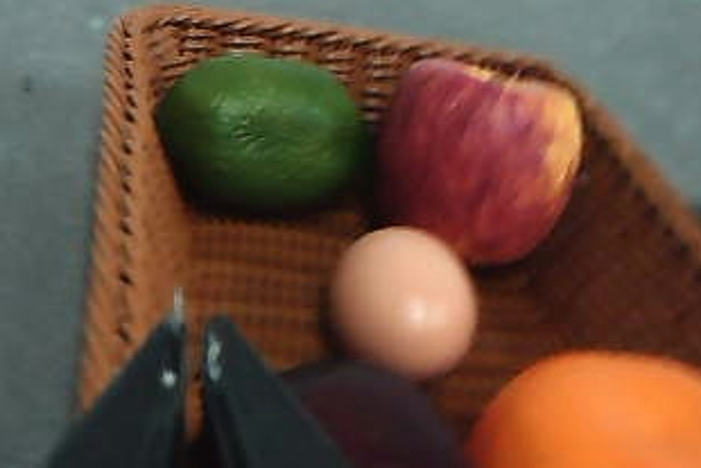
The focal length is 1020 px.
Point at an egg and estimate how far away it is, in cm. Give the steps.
Location: (403, 292)
Opposite edges: (334, 271), (473, 326)
Apparent size = √((473 − 334)² + (326 − 271)²) = 149 px
Actual size ≈ 4.4 cm
Depth = focal length × actual size / apparent size = 1020 × 4.4 / 149 = 30.1 cm
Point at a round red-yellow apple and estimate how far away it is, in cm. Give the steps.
Location: (478, 141)
Opposite edges: (380, 143), (570, 186)
Apparent size = √((570 − 380)² + (186 − 143)²) = 195 px
Actual size ≈ 6.7 cm
Depth = focal length × actual size / apparent size = 1020 × 6.7 / 195 = 35.0 cm
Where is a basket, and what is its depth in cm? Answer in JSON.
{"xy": [629, 274], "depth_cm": 34.4}
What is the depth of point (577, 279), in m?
0.363
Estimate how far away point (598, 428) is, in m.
0.233
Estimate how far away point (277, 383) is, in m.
0.108
